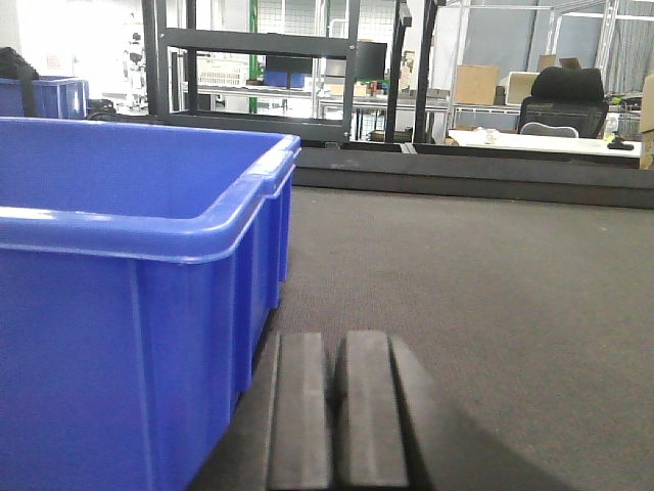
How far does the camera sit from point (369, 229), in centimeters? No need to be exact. approx. 83 centimeters
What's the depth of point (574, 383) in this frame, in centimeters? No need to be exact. approx. 43 centimeters
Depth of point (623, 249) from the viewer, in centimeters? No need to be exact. approx. 80 centimeters
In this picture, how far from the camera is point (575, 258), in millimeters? approx. 745 millimeters
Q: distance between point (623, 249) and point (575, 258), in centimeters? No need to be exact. approx. 11 centimeters
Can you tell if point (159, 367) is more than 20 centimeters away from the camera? yes
